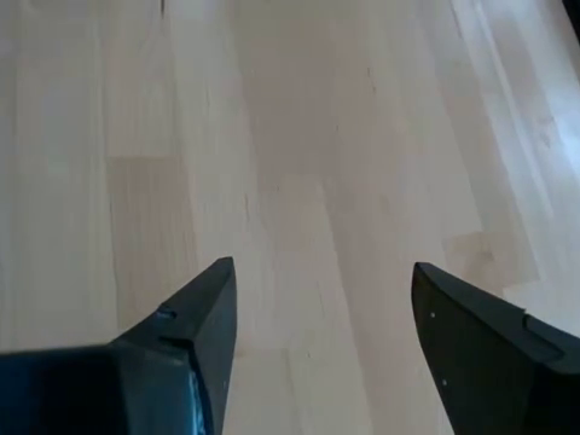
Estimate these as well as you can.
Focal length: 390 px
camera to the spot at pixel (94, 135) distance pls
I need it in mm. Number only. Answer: 245
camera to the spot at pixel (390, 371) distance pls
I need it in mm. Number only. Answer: 265
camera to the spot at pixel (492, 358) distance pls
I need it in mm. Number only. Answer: 73
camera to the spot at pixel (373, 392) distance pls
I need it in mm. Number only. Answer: 257
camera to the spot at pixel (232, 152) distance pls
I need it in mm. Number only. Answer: 271
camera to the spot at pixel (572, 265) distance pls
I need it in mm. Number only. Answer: 351
